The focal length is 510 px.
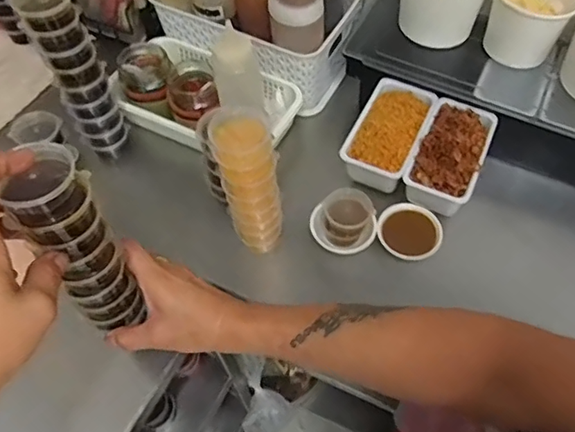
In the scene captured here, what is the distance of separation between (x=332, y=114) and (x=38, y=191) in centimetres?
44.4

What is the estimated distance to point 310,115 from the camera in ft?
2.283

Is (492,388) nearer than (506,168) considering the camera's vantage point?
Yes

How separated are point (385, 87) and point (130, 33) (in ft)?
1.182

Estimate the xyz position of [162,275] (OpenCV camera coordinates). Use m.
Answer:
(-0.102, 0.050, 0.440)

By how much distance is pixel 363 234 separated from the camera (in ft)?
1.881

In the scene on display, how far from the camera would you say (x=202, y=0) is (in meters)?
0.642

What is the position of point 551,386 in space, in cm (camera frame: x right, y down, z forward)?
(17.1, 11.1, 31.4)

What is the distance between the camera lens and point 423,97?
616 millimetres

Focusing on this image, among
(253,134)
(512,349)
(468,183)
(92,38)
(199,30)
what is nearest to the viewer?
(512,349)

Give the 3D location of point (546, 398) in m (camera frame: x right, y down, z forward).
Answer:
(0.168, 0.118, 0.314)

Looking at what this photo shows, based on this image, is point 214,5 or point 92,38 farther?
point 92,38

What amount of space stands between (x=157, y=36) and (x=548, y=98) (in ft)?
1.692

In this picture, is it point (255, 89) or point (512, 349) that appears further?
point (255, 89)

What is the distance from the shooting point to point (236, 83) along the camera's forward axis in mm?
570

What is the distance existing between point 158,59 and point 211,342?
38.4 cm

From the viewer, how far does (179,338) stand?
438 mm

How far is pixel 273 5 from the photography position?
1.944ft

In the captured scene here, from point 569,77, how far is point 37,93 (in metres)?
0.684

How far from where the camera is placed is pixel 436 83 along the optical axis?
605 millimetres

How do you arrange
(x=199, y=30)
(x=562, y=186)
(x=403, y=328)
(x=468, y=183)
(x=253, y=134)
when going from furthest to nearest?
(x=199, y=30)
(x=562, y=186)
(x=468, y=183)
(x=253, y=134)
(x=403, y=328)

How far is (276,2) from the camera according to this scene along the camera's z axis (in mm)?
588

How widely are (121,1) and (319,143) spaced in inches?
12.68
